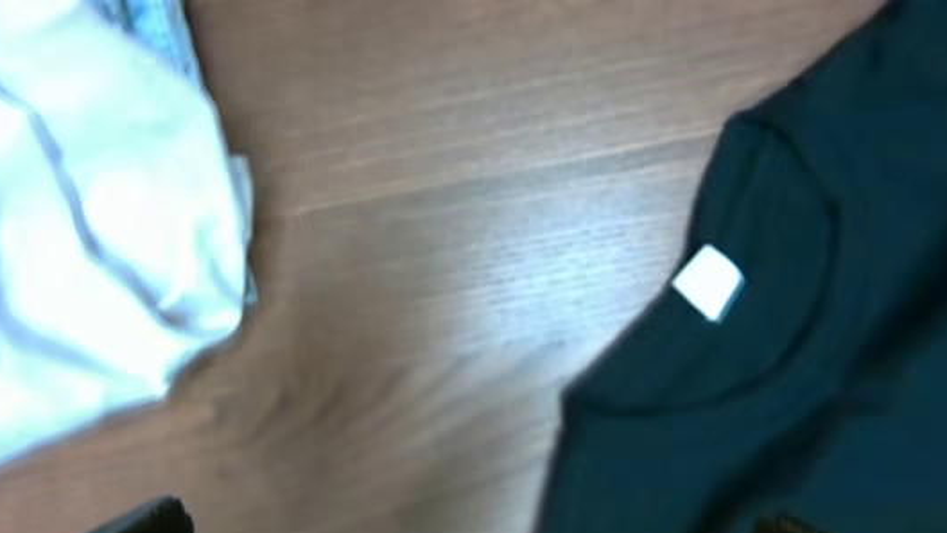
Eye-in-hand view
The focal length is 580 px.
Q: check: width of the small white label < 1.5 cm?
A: No
